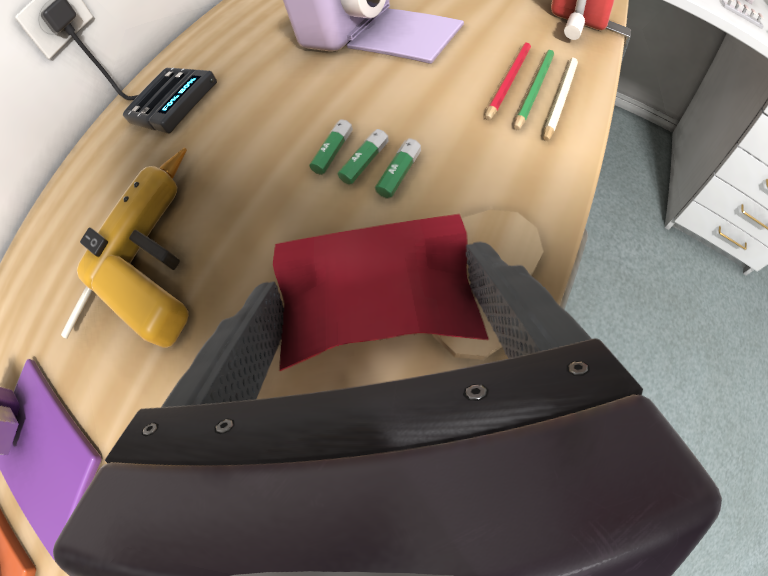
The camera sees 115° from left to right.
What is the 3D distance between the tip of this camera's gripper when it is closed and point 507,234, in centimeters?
10.1

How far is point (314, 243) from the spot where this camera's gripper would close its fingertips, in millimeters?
39

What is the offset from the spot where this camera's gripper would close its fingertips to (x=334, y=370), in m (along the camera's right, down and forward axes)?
(-0.025, 0.052, 0.042)

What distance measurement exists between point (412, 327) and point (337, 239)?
0.224ft

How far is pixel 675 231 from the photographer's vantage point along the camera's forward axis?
3.426 ft

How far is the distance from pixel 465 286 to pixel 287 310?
8.8cm

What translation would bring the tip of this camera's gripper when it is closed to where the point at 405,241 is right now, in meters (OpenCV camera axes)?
(0.016, -0.022, 0.002)

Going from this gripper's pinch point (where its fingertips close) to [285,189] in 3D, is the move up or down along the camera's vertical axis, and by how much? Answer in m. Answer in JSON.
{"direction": "up", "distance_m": 0.075}

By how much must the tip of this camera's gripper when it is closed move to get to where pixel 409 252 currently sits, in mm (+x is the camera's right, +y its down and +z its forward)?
(17, -16, -2)

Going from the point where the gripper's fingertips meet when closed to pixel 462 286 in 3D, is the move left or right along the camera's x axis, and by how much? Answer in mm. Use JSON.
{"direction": "right", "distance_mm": 43}

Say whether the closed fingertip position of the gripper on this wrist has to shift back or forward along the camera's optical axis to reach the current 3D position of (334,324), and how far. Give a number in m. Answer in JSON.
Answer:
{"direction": "back", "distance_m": 0.025}

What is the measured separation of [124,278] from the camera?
0.767 ft

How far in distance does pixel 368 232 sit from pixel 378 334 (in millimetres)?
64

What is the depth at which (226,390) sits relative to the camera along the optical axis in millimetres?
113

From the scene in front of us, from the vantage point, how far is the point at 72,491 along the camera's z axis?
0.202 m

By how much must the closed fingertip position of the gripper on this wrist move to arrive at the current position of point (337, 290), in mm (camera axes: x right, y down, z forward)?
(-16, 3, -13)

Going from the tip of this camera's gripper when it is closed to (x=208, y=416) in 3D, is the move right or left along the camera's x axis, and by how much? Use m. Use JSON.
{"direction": "left", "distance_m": 0.033}

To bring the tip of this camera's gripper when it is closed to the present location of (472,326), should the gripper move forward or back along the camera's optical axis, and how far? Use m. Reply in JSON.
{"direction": "back", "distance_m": 0.022}

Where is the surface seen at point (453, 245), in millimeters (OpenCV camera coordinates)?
(34, -21, 186)

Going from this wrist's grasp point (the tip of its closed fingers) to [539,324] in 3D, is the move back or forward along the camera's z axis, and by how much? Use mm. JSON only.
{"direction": "back", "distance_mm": 84}
